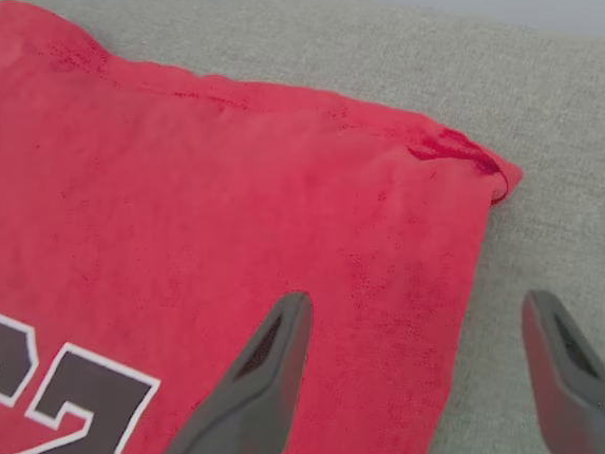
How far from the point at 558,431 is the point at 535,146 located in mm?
163

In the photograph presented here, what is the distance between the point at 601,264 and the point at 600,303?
16mm

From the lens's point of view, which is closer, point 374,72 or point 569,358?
point 569,358

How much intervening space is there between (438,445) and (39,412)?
142mm

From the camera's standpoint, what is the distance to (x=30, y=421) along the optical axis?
0.678 ft

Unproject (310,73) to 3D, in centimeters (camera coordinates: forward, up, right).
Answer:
(26.4, 7.7, 0.5)

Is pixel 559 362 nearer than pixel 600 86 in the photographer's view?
Yes

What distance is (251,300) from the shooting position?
199 mm

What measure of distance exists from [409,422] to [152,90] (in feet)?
0.641

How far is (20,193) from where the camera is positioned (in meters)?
0.250

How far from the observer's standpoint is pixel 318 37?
278 mm

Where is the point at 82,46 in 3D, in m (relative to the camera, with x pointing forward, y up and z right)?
(0.293, 0.094, -0.112)

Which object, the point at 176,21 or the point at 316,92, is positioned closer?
the point at 316,92

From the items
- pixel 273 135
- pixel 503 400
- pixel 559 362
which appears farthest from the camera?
pixel 273 135

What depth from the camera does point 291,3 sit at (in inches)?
11.67

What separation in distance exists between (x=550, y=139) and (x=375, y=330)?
0.115 meters

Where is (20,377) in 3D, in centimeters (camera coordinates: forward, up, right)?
(21.4, -5.5, -10.2)

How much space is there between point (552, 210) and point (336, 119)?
9.9 centimetres

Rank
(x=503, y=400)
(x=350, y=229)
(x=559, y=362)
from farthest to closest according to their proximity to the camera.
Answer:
(x=350, y=229), (x=503, y=400), (x=559, y=362)

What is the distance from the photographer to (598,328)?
17.3cm

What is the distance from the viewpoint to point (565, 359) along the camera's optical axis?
8.3 centimetres

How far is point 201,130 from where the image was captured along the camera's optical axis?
24.3cm

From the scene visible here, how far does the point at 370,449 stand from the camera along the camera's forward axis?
0.577ft
